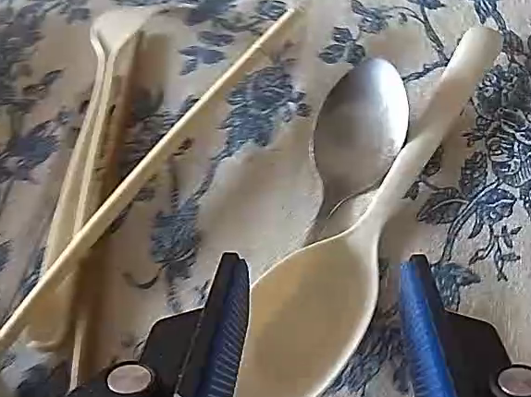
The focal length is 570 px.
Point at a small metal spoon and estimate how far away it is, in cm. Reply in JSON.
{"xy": [360, 132], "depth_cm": 17.7}
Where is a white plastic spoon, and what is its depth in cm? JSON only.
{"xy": [314, 303], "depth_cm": 15.1}
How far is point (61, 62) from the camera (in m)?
0.220
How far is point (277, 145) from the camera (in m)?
0.187
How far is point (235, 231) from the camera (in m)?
0.170
